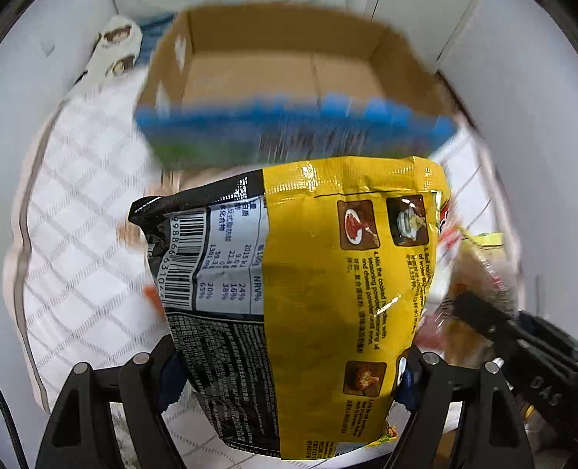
| large yellow-and-black noodle packet (x, y) | 321,277 |
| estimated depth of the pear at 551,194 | can't see any pear |
| pixel of the open cardboard box | 283,59 |
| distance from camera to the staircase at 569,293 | not in frame |
